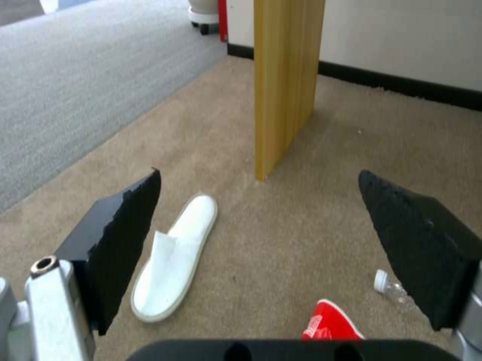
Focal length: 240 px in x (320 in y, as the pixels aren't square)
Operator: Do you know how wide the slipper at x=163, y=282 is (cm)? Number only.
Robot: 9.7
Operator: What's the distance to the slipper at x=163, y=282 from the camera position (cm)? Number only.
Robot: 46.8
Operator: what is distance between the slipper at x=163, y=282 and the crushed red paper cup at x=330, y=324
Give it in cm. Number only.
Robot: 31.1
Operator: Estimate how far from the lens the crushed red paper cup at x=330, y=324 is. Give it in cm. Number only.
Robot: 39.7
